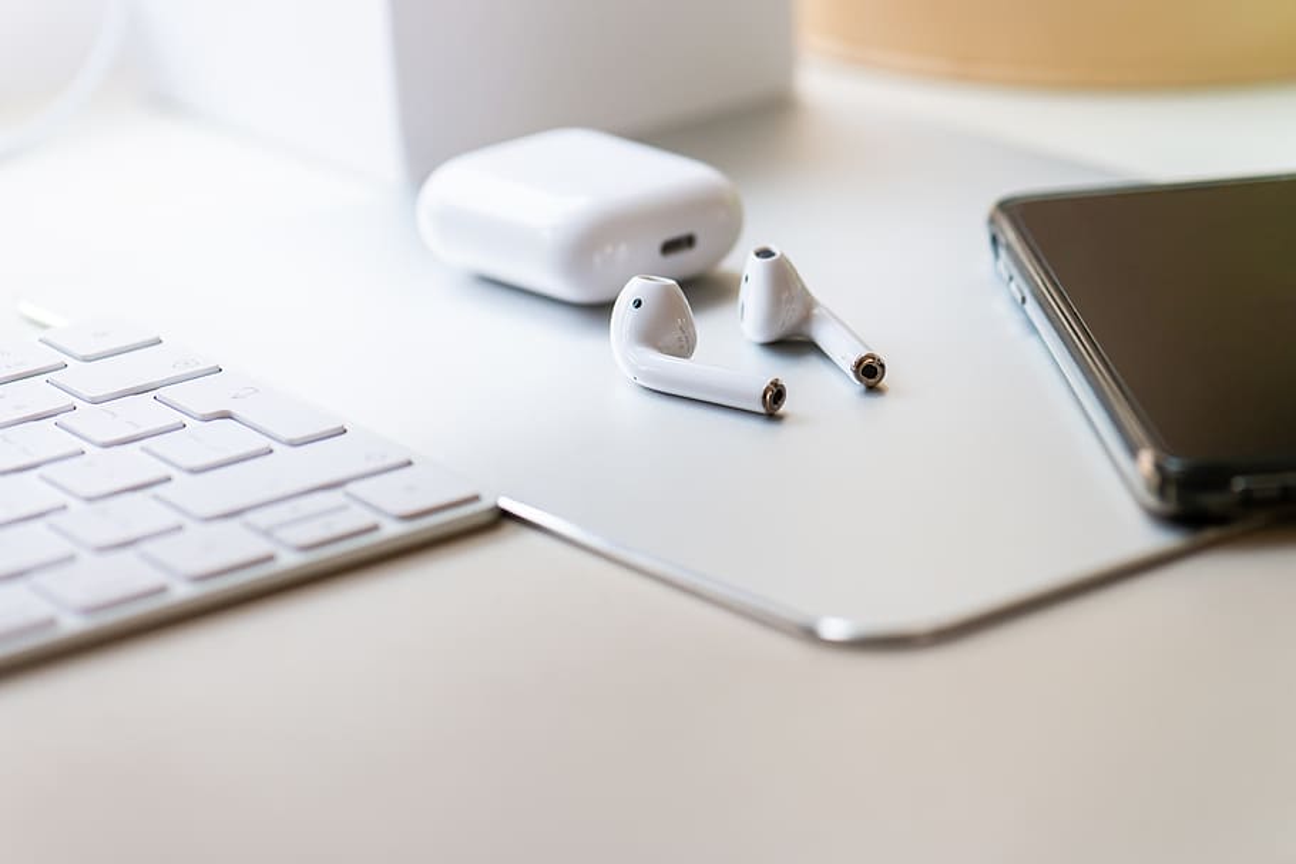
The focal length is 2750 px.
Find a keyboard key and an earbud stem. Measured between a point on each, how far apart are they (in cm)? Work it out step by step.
Keyboard key: at (282, 476), depth: about 39.0 cm
Earbud stem: at (708, 383), depth: about 41.6 cm
Difference across the image: about 6.2 cm
Depth difference = 41.6 - 39.0 = 2.6 cm
Total distance = sqrt(difference across the image^2 + depth difference^2) = sqrt(6.2^2 + 2.6^2) = 6.7 cm
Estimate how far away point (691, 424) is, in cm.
41.3
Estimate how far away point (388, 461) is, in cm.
39.5
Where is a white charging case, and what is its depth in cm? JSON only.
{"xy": [577, 212], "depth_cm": 45.3}
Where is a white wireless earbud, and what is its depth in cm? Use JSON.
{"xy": [672, 348], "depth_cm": 42.9}
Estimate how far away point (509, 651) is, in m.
0.357
